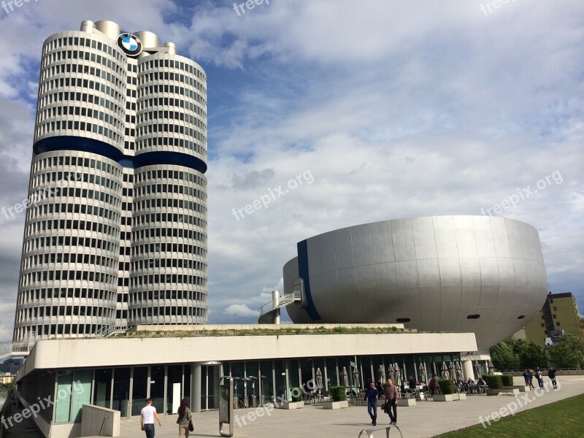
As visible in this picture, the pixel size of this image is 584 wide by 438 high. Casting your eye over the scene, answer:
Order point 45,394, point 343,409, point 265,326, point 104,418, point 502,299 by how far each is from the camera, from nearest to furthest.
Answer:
point 104,418, point 343,409, point 45,394, point 265,326, point 502,299

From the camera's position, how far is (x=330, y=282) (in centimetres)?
7012

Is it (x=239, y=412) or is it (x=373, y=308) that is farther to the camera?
(x=373, y=308)

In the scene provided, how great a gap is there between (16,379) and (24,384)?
5.34 m

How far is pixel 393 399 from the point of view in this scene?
20.3 metres

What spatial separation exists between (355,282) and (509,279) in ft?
68.1

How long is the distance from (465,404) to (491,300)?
40056 mm

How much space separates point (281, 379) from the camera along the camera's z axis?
35438 millimetres

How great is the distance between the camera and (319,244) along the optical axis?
72.9 meters

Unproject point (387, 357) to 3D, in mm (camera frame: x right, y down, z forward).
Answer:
(8183, 11792, 40844)

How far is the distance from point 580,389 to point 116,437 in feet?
115

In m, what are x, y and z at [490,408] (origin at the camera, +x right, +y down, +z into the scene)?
(10.85, 10.33, 26.14)

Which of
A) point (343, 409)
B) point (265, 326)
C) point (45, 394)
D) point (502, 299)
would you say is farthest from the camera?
point (502, 299)

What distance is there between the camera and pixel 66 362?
2805cm

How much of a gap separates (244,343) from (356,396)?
337 inches

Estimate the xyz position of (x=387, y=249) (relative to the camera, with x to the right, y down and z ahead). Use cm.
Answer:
(1316, 415, 6569)

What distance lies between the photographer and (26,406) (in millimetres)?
54438

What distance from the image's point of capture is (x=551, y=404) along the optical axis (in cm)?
2681

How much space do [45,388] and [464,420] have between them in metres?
29.2

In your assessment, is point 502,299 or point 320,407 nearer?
point 320,407

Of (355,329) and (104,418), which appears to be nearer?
(104,418)

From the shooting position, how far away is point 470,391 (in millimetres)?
36938

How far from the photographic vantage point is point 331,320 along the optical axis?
74.8m
